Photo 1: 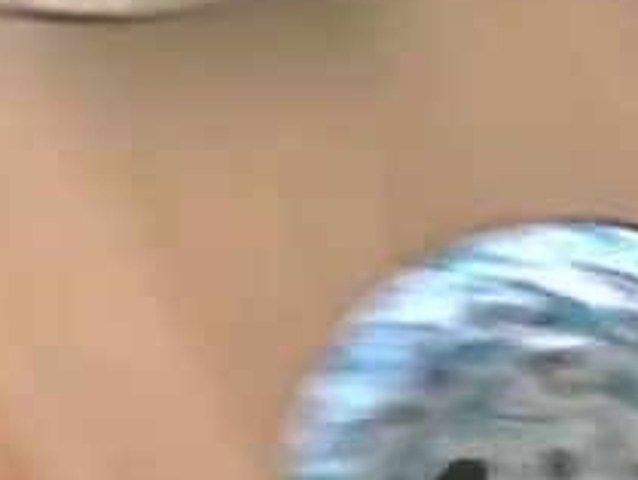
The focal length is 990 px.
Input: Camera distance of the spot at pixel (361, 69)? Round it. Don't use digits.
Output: Thirty-two centimetres.
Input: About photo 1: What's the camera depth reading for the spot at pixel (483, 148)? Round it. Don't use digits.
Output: Thirty-one centimetres.
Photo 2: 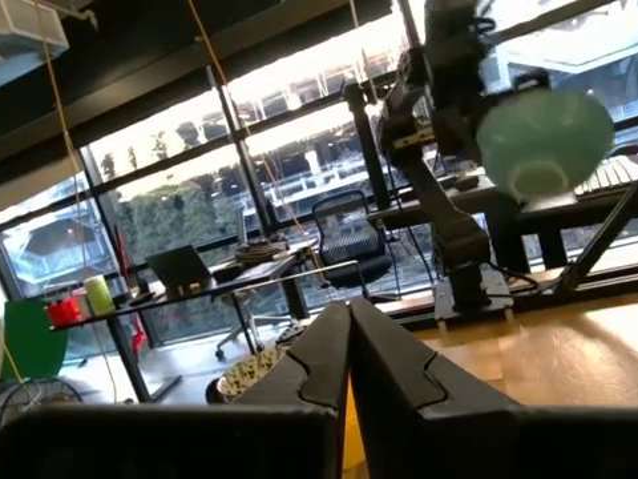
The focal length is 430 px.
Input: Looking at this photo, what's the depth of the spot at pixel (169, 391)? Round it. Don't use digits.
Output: Two hundred ninety-five centimetres.
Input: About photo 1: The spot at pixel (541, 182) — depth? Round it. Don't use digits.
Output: Thirty-one centimetres.
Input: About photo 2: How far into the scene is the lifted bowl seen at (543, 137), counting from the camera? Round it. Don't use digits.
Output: Forty-three centimetres.
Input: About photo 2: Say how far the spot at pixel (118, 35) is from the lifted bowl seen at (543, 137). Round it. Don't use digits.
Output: Three hundred forty-six centimetres.
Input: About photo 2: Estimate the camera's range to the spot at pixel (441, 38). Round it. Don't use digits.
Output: Fifty-three centimetres.
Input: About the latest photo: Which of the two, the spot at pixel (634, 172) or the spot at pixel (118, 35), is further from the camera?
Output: The spot at pixel (118, 35).
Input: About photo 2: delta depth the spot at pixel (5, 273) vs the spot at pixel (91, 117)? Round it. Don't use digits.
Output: Sixty-six centimetres.
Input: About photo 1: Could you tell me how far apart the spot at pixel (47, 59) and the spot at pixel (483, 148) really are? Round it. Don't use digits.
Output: Fourteen centimetres.
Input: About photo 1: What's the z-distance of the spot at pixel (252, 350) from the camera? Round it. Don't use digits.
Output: Thirty-one centimetres.
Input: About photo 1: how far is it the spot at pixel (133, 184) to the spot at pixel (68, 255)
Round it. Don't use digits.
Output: Three centimetres.
